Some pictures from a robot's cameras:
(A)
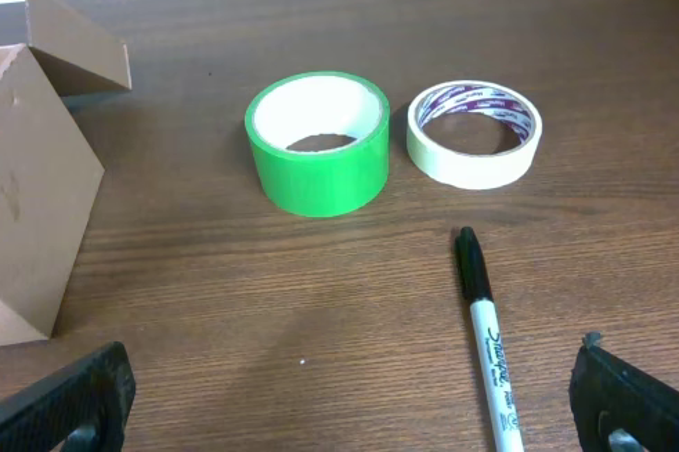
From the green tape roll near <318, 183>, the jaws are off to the right as seen in the photo.
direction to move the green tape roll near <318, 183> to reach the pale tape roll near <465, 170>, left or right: right
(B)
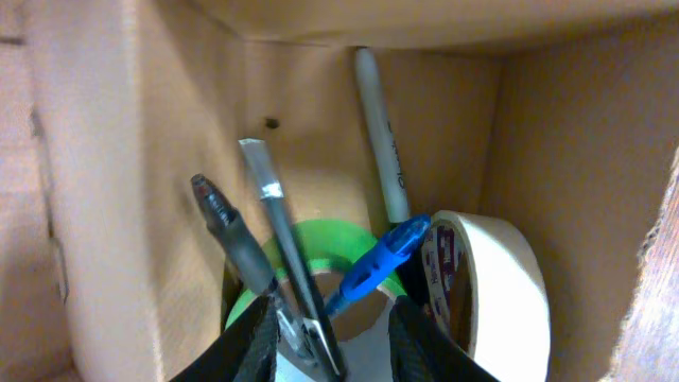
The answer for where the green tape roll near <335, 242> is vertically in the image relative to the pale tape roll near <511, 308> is up.
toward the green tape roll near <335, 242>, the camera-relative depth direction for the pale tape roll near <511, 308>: farther
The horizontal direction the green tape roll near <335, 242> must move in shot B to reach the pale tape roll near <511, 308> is right.
